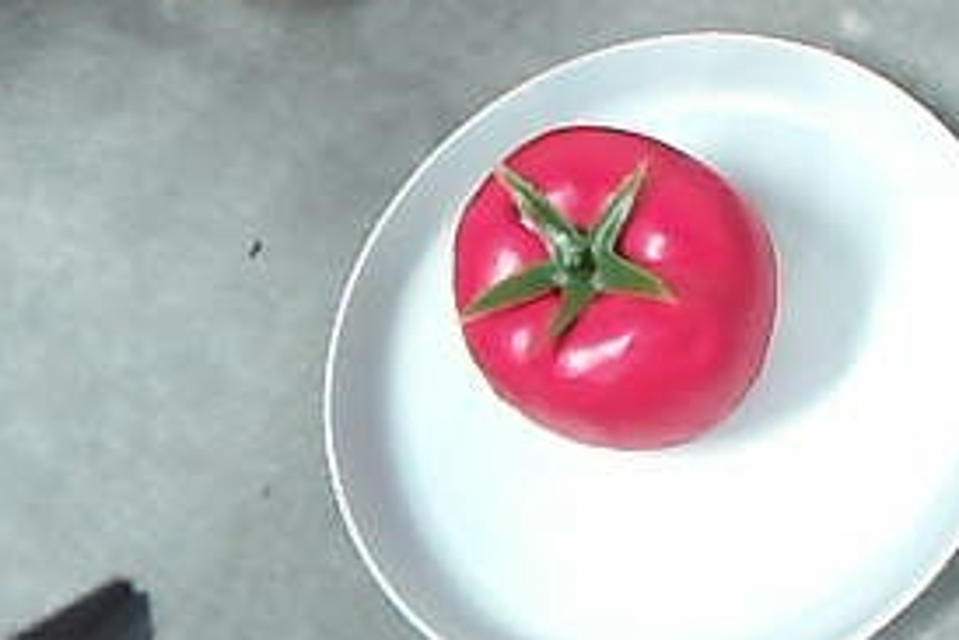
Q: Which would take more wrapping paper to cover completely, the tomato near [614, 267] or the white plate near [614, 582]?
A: the white plate
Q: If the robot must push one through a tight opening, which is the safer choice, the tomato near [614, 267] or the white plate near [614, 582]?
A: the tomato
